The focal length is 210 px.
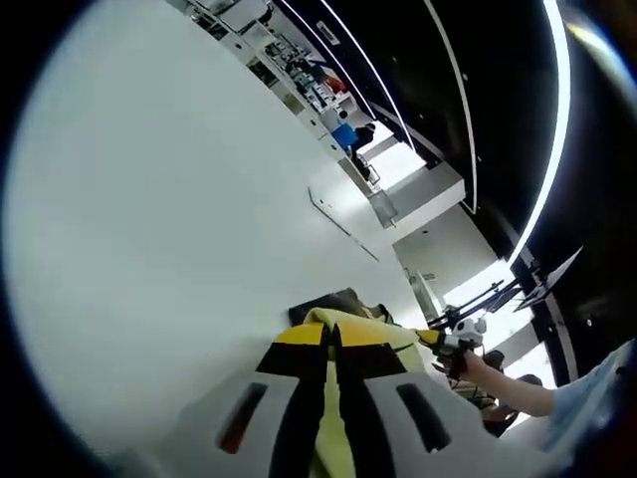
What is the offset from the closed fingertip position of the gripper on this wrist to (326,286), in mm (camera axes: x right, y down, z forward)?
(1, 10, 111)

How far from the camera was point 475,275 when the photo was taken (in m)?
3.886

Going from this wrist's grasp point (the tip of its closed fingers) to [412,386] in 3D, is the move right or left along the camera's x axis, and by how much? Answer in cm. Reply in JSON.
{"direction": "right", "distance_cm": 3.1}

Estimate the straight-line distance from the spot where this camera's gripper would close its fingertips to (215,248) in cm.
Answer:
8.5

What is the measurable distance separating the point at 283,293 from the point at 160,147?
0.158 meters

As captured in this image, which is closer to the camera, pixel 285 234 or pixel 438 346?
pixel 285 234

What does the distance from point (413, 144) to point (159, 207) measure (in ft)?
20.871

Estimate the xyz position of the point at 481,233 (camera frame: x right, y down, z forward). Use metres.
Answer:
(3.730, -0.006, 4.132)

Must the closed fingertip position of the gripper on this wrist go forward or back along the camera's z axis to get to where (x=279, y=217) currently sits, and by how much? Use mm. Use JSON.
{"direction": "forward", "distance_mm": 104}

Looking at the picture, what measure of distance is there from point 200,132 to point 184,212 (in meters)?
0.111

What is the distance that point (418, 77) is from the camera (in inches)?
107.11

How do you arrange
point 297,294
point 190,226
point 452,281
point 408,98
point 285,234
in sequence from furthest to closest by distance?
point 452,281
point 408,98
point 285,234
point 297,294
point 190,226

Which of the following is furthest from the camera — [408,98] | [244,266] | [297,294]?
[408,98]

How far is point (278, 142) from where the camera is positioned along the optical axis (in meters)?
0.372

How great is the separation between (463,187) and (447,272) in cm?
196.2

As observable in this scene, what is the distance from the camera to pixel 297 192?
317 mm

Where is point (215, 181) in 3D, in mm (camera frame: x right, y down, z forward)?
(-99, -46, 161)

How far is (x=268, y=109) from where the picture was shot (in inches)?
17.77

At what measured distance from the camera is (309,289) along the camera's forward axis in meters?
0.201

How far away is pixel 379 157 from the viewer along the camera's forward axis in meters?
5.964

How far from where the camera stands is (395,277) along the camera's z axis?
2.152 ft

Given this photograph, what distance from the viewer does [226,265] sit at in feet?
0.424

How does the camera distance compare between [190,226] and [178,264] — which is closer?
[178,264]

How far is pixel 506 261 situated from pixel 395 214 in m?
3.355

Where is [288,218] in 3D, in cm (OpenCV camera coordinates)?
(-4.8, -1.8, 24.7)

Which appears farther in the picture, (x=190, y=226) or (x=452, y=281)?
(x=452, y=281)

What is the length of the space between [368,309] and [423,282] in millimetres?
2208
